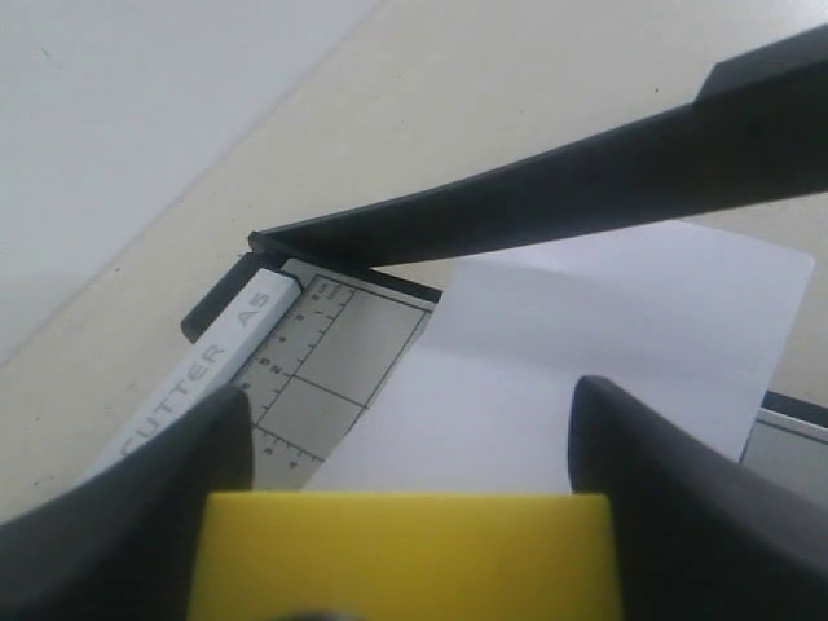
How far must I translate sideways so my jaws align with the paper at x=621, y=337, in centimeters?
Right 6.8 centimeters
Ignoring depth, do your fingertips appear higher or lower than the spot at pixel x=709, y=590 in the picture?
Higher
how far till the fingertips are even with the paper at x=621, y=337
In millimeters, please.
92 millimeters
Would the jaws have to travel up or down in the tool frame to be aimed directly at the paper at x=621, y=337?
Down
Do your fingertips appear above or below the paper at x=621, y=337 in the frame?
Below
